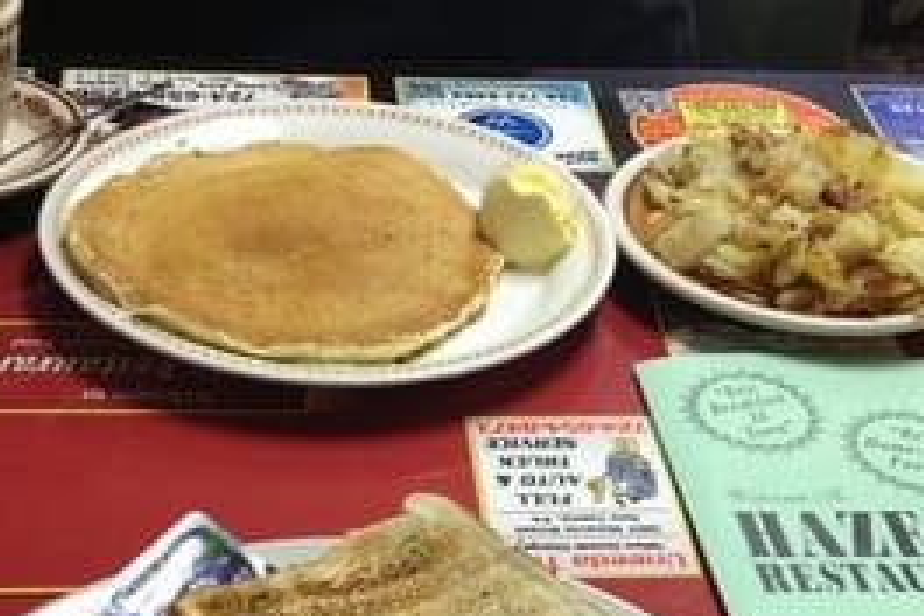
> Does the bowl of home fries lie beyond 200 cm of the camera?
a: No
b: Yes
a
> Does the restaurant ad card at [883, 544] lie beyond 40 cm of the camera?
a: No
b: Yes
b
> Does the white plate at [355, 124] lie beyond 260 cm of the camera?
a: Yes
b: No
b
> Does point [911, 603] lie beyond 150 cm of the camera?
a: Yes
b: No
b
> Does point [187, 418] lie beyond 40 cm of the camera?
a: No
b: Yes
b
> Does point [481, 607] lie beyond 100 cm of the camera?
a: No
b: Yes
a
